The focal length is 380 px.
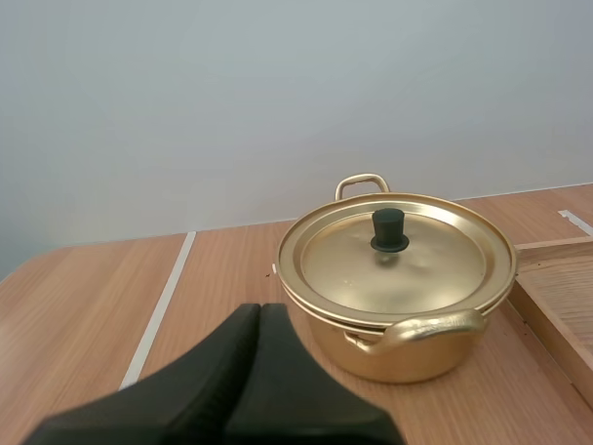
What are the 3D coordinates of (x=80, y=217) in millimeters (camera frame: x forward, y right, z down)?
(494, -281, -7)

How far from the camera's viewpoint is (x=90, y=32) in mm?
383

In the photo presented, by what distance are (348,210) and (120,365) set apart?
0.234 metres

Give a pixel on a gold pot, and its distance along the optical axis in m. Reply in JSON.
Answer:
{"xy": [399, 303], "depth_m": 0.232}

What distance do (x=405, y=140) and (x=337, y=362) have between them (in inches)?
11.14

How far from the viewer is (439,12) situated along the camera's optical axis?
0.377 metres

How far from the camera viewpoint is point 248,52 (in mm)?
395

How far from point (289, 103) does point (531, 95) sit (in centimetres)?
27.4

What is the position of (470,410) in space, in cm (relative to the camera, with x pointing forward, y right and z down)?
(24.0, 11.2, 12.1)

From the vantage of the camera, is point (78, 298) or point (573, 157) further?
point (573, 157)

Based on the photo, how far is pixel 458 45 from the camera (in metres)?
0.394

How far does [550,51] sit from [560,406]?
0.358 meters

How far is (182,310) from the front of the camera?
1.198ft

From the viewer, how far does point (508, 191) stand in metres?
0.486

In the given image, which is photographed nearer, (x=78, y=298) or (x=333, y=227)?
(x=333, y=227)

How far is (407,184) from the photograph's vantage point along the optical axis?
47.8 cm

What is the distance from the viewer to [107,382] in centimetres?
29.8

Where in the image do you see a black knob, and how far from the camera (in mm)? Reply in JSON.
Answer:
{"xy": [389, 228], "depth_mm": 267}

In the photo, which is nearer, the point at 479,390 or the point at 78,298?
the point at 479,390
